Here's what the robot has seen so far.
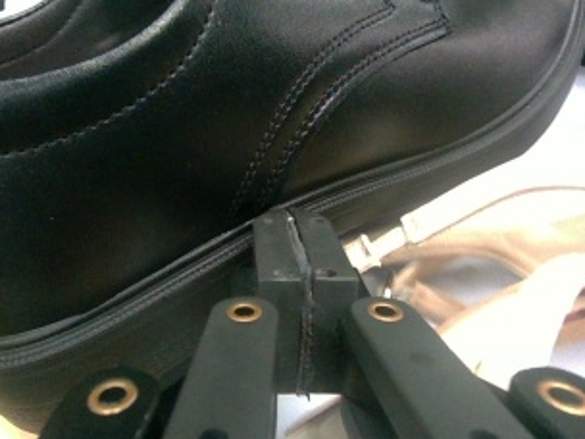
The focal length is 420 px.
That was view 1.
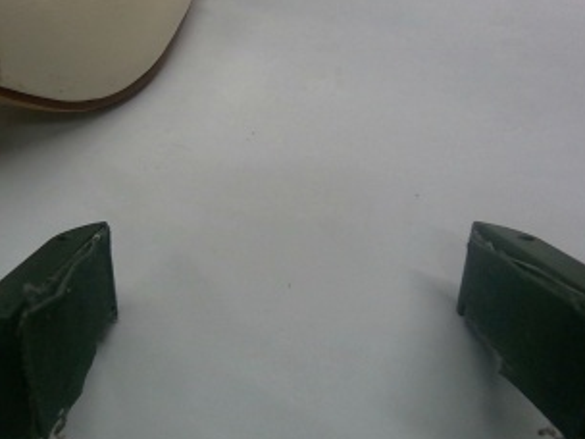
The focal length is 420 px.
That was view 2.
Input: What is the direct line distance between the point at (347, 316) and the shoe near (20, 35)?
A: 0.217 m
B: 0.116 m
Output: B
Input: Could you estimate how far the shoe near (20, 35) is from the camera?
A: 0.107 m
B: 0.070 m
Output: A
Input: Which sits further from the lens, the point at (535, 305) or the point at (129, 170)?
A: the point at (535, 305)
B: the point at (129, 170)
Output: B
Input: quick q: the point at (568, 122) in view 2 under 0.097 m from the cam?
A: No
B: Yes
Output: A
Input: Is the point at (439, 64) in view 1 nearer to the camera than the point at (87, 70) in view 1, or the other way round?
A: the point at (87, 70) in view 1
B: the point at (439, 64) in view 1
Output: A
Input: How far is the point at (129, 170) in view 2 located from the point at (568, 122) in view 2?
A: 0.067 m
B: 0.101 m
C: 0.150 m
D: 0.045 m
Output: C
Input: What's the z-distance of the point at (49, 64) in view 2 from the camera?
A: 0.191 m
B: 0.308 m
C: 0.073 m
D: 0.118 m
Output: D
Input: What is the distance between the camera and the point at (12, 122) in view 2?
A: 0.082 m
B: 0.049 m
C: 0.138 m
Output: C
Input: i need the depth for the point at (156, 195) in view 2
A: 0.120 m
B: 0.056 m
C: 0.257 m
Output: A
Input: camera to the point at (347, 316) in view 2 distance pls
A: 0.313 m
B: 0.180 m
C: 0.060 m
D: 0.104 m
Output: D
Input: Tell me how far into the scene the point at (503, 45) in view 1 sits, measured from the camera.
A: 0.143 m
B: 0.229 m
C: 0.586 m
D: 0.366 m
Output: A
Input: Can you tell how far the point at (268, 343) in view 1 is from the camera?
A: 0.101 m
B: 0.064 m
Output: B
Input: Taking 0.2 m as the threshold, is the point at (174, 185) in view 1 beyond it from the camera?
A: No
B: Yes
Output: A
